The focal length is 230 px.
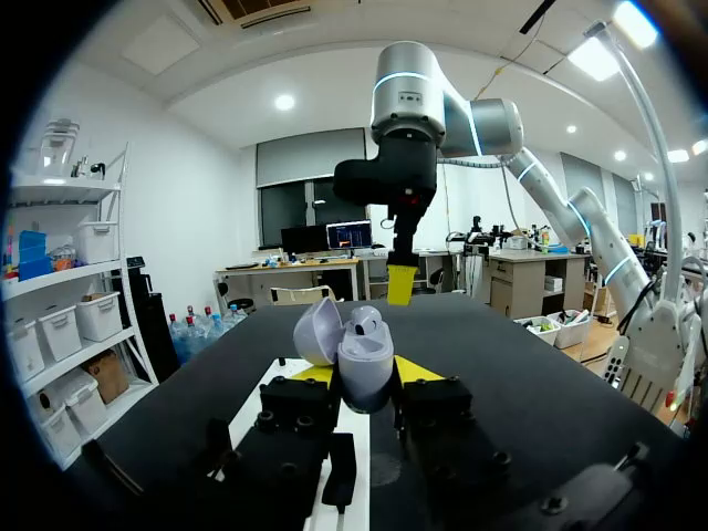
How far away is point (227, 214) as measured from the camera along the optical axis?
2.613 meters

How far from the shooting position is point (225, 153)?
8.035 feet

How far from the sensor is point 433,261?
8.449 feet

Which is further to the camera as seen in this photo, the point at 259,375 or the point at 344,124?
the point at 344,124

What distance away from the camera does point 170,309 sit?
156.6cm

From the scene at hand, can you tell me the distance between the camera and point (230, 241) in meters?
2.685

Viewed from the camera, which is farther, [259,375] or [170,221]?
[170,221]

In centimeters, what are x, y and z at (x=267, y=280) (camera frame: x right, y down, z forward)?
(-125.6, 13.0, 282.1)

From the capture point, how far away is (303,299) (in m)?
1.476

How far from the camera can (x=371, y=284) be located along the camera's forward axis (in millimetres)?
2512

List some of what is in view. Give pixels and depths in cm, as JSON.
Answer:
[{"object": "case", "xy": [365, 360], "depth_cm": 9.3}, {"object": "lid", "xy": [316, 330], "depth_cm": 9.8}]

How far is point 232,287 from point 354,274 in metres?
1.637

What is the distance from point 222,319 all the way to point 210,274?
0.990 m

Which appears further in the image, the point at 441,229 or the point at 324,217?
the point at 324,217

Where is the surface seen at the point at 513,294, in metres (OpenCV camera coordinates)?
(1.158, 0.190, 1.539)

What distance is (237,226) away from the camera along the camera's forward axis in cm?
284.4

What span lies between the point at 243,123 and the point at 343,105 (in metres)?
1.221

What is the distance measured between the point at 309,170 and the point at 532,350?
3.206 m
